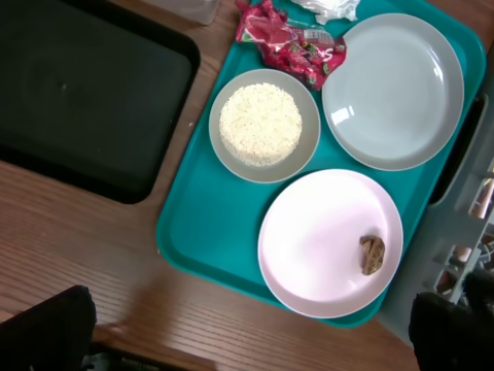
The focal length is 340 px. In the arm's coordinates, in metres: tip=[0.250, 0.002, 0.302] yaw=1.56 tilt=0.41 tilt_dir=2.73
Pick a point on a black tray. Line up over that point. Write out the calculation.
Black tray: at (46, 93)
Going straight down, the gripper lands at: (208, 193)
Gap right in the picture ≈ -0.176 m
Gap up in the picture ≈ 0.110 m
Picture right, in the arm's axes = (cos(yaw), sin(yaw)) = (cos(1.56), sin(1.56)) = (0.011, 1.000)
Picture up, in the arm's axes = (-sin(yaw), cos(yaw)) = (-1.000, 0.011)
Move = gap right × picture right + gap up × picture up = -0.176 × (0.011, 1.000) + 0.110 × (-1.000, 0.011) = (-0.112, -0.175) m
Target = tip + move = (0.250, 0.002) + (-0.112, -0.175) = (0.138, -0.173) m
Length of the move = √((-0.112)² + (-0.175)²) = 0.208 m
Lined up before the move (within 0.02 m)? 0.208 ≥ 0.02, so no
